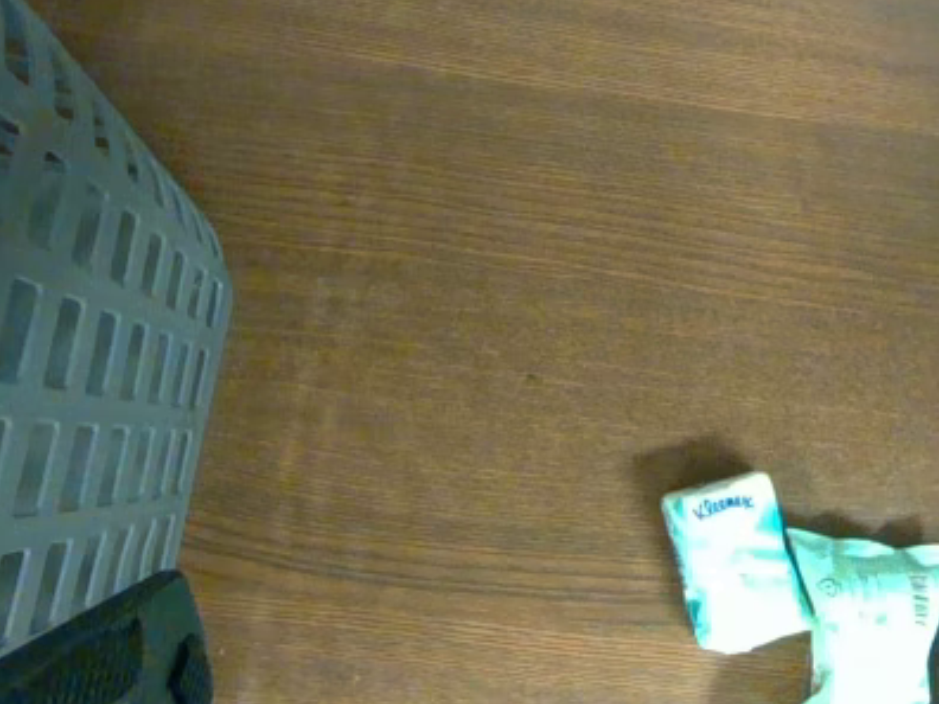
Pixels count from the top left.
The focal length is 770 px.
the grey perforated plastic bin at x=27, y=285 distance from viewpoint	207 millimeters
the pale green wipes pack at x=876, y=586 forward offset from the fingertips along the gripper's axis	196 millimeters
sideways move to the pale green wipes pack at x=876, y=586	133 millimeters to the right
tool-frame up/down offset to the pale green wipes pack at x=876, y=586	185 millimeters down
